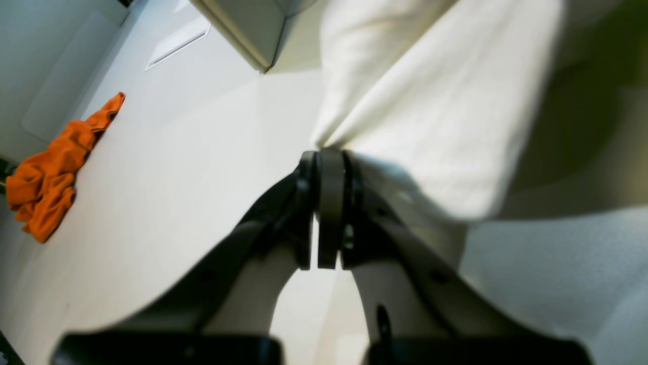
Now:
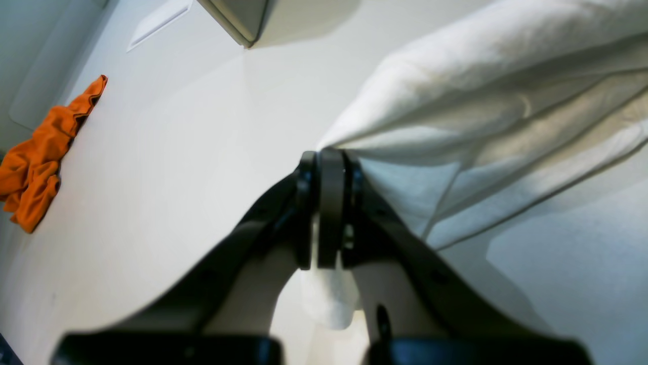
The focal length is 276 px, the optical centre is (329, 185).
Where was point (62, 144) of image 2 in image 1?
[79, 157]
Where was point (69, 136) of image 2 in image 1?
[85, 149]
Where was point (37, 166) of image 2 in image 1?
[53, 177]
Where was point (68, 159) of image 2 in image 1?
[84, 172]
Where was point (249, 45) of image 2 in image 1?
[264, 71]
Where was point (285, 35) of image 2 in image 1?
[299, 63]
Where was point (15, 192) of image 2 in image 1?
[28, 203]
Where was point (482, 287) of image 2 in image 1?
hidden
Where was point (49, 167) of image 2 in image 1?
[65, 179]
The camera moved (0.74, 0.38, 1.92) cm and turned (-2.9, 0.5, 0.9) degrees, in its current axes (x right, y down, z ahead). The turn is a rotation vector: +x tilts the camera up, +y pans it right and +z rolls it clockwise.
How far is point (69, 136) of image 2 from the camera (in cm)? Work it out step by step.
In image 1: (85, 149)
Lens distortion: small
Without the rotation = (85, 149) rotated by (2.9, -0.5, -0.9) degrees = (78, 138)
Disparity in x = 78 - 69 = 9 px, too small to triangulate
Estimated depth ~ 65.6 cm
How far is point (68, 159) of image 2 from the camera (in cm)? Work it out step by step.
In image 1: (84, 172)
Lens distortion: small
Without the rotation = (84, 172) rotated by (2.9, -0.5, -0.9) degrees = (79, 162)
Disparity in x = 79 - 68 = 11 px
Pixels from centre = 79 - 329 = -250 px
Depth = (focal length * move right - pixels from centre * move ahead) / disparity = (276 * 0.74 - (-250) * 1.92) / 11 = (204.24 - (-480)) / 11 = 684.24 / 11 = 62.2 cm
